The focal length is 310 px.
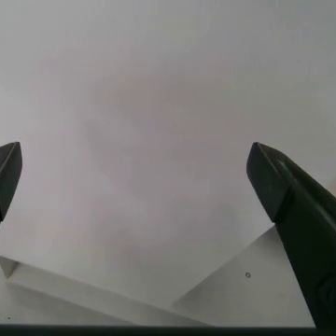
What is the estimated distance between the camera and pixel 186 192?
0.23 meters

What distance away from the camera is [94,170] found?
22.0 cm

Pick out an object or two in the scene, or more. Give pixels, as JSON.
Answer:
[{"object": "door panel", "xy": [155, 121]}]

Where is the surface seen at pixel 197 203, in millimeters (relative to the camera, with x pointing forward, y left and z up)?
(237, -21, -26)

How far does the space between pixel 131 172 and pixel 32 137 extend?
0.242 feet

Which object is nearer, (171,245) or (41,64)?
(41,64)

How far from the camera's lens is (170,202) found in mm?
239

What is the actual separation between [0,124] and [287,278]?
563 mm

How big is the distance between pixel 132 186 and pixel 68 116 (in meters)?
0.07

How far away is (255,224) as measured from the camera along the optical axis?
25.2cm

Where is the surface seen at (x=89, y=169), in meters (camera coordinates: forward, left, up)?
(0.219, 0.058, -0.001)

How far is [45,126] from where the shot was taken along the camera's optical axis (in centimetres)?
19.0

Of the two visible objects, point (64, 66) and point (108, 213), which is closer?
point (64, 66)

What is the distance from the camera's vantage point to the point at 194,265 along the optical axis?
0.32 m

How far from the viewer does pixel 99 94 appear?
0.17 m

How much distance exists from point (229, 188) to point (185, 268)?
0.14 meters

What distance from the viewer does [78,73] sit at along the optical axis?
159mm
